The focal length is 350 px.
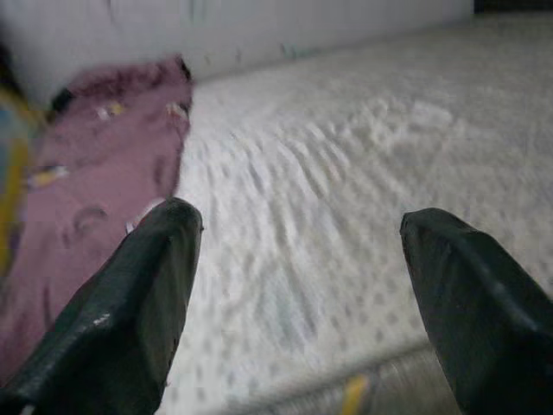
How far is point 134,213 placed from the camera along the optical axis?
47.1 centimetres

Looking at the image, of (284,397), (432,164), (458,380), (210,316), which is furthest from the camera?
(432,164)

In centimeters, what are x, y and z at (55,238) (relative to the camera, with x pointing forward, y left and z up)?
(46.5, 29.0, -4.7)

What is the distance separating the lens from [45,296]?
0.356m

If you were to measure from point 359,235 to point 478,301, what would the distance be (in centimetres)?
31.7

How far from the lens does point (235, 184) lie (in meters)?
0.552

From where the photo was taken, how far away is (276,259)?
369 millimetres

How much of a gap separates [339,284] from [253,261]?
98 millimetres

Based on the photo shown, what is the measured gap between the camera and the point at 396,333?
26.9 cm

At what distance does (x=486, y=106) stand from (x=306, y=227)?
43.5 centimetres

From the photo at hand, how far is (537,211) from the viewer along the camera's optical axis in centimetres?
35.8

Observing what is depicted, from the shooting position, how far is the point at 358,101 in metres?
0.788

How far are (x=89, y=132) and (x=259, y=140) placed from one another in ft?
1.750

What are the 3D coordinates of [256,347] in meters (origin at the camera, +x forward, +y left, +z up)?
(0.281, 0.016, -0.116)

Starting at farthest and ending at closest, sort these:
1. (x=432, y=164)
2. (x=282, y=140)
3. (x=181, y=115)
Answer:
1. (x=181, y=115)
2. (x=282, y=140)
3. (x=432, y=164)

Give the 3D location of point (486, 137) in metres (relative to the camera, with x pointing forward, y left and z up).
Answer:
(0.512, -0.307, 0.094)

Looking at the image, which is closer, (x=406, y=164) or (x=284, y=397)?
(x=284, y=397)

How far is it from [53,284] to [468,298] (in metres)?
0.416

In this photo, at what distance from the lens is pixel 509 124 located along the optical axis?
0.533 meters

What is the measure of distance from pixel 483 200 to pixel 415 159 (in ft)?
0.431

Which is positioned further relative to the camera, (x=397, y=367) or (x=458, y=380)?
(x=397, y=367)

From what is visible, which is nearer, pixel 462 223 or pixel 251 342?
pixel 462 223

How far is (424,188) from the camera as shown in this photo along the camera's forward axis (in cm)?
43.2
